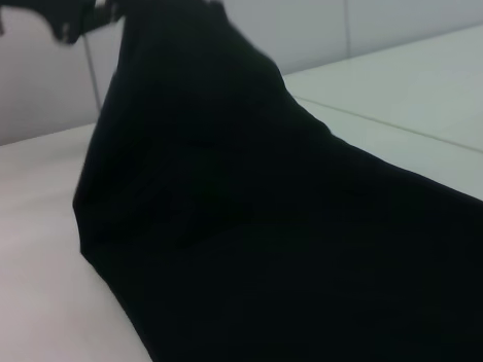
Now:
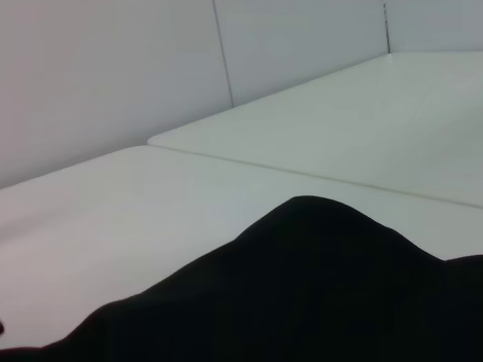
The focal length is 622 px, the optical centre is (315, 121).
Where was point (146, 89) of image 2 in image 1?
[266, 32]
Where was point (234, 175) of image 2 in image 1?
[349, 127]
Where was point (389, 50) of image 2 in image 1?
out of view
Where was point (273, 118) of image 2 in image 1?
[390, 73]
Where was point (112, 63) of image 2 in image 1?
[237, 2]
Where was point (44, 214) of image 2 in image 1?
hidden
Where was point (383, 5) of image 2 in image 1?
out of view
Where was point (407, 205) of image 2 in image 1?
out of view
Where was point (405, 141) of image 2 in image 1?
out of view
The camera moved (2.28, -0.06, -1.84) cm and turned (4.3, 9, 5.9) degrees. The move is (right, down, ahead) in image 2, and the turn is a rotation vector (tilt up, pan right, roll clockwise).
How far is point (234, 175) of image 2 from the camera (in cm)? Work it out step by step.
Same point in image 1: (349, 127)
Lens distortion: small
Corrected for the turn = (349, 127) rotated by (-4.3, -9, -5.9) degrees = (254, 175)
Parallax in x = 254 - 234 = 20 px
Pixels from centre = 254 - 315 = -61 px
Depth = (focal length × move right - pixels from centre × move ahead) / parallax = (622 × 2.28 - (-61) × (-1.84)) / 20 = (1418.16 - 112.24) / 20 = 1305.92 / 20 = 65.3 cm
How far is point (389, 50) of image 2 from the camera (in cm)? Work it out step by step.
Same point in image 1: out of view, so can't triangulate
Depth ≈ 125.6 cm
